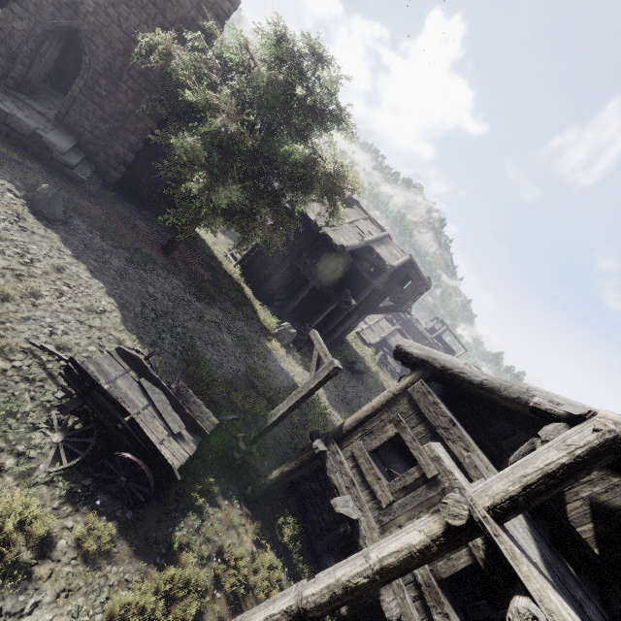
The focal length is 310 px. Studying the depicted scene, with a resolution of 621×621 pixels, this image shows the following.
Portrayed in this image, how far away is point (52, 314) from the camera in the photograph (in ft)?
25.7

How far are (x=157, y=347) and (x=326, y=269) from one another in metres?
12.7

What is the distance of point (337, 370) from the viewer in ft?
25.8

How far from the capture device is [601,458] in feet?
10.6

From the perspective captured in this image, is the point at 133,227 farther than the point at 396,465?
Yes

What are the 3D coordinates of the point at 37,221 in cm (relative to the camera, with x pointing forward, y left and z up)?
(1009, 887, 288)

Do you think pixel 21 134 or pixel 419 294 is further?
pixel 419 294

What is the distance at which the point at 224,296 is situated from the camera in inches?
685

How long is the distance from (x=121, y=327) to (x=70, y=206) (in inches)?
262

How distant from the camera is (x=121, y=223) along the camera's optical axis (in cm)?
1474

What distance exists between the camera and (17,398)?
5770mm

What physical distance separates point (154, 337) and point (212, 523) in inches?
233

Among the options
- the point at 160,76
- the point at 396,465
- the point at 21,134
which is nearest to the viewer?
the point at 396,465

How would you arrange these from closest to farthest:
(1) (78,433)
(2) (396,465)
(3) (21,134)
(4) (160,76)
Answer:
(1) (78,433)
(2) (396,465)
(3) (21,134)
(4) (160,76)

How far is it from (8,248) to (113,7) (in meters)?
12.0

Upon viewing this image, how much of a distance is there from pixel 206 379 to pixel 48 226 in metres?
7.32

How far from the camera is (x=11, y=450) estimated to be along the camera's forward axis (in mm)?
5195

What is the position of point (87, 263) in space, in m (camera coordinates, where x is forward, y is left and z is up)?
(10.48, 7.51, 1.59)

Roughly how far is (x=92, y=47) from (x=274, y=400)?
56.6 feet

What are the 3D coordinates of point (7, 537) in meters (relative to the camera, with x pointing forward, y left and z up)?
(4.33, 4.23, -3.16)

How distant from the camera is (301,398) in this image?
8.14m

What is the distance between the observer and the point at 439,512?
3.88 m

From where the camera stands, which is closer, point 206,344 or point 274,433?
point 274,433
